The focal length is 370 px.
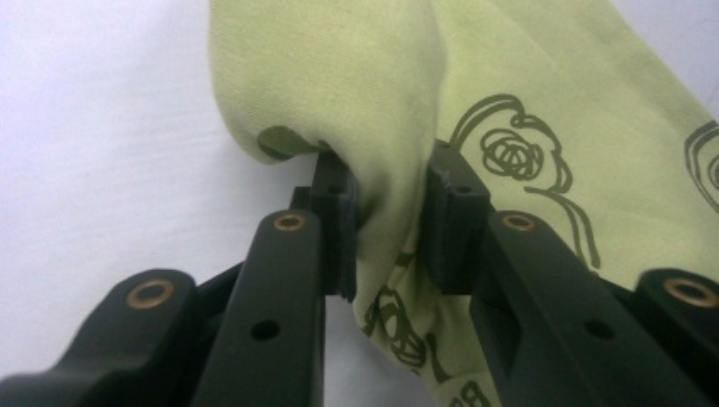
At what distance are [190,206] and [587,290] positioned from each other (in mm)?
109

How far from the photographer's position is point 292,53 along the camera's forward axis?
87 millimetres

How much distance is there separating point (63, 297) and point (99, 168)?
4.0 centimetres

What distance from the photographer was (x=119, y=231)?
0.113 meters

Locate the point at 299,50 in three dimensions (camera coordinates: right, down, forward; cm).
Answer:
(-1.4, -3.7, 8.8)

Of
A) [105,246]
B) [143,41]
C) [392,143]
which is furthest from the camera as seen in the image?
[143,41]

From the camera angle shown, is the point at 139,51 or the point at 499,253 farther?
the point at 139,51

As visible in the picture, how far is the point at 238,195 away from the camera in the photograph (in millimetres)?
121

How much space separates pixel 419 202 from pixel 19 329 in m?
0.117

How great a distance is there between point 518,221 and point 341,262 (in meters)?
0.041

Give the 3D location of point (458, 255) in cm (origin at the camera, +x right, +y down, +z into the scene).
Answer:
(2.4, 1.3, 8.8)

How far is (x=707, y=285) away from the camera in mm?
64

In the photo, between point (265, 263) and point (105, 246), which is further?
point (105, 246)

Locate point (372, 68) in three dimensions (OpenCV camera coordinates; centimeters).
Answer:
(0.4, -3.3, 9.0)

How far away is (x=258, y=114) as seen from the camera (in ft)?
0.290

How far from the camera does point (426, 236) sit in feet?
0.318

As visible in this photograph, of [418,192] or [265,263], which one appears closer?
[265,263]

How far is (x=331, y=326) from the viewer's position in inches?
4.43

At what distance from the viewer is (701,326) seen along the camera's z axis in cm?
5.5

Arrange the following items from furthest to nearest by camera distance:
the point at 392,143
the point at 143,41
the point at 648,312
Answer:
the point at 143,41
the point at 392,143
the point at 648,312

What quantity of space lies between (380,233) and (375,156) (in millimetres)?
21

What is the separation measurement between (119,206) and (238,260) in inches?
1.63

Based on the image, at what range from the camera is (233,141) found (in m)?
0.126
